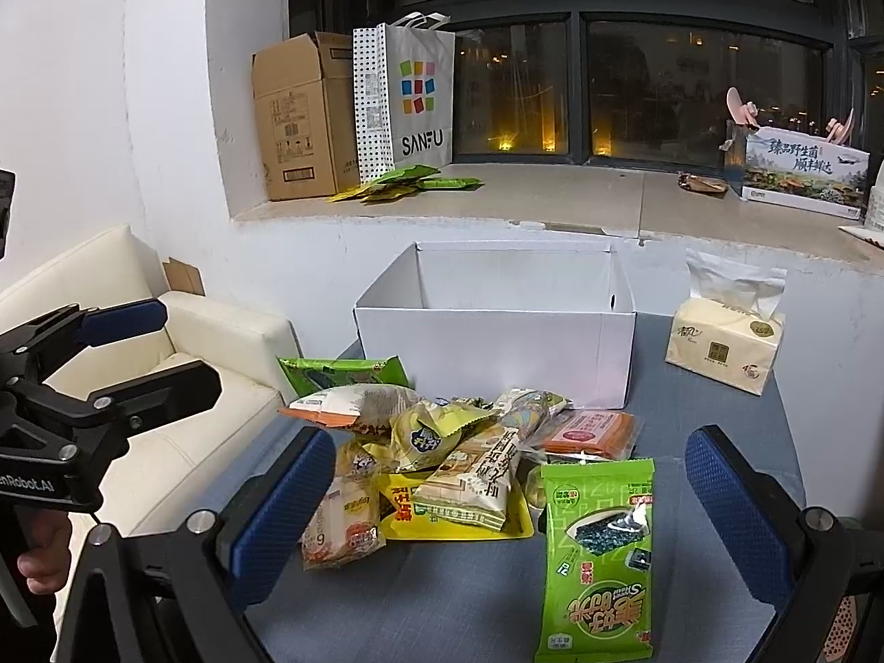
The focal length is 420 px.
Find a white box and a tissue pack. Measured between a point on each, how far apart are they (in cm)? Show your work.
White box: pixel (485, 319), depth ≈ 40.2 cm
Tissue pack: pixel (717, 341), depth ≈ 44.1 cm
Offset across the image ≈ 26.5 cm
Depth offset = 44.1 - 40.2 = 3.9 cm
Distance = √(offset across the image² + depth offset²) = √(26.5² + 3.9²) = 26.8 cm
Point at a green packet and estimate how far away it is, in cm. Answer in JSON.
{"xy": [599, 505], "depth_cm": 25.1}
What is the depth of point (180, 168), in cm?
83.4
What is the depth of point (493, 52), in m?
1.017
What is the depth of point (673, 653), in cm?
20.0
